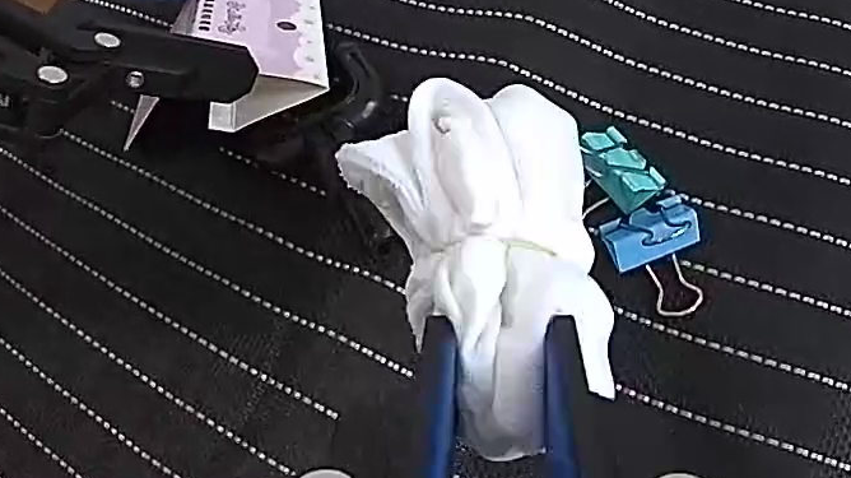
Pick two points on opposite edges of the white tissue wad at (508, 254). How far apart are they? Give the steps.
Real size ≈ 3.4 cm
Endpoints: (405, 300), (584, 221)
Size in pixels = √((584 - 405)² + (300 - 221)²) = 196 px
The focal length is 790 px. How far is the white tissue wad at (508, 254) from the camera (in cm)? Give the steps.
Depth = focal length · real size / size in pixels = 790 · 3.4 / 196 = 13.7 cm
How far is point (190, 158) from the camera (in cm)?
26.3
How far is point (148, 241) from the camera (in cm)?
24.8
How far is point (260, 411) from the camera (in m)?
0.21
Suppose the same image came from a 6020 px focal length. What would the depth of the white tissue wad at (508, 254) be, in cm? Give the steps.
Depth = focal length · real size / size in pixels = 6020 · 3.4 / 196 = 104.4 cm
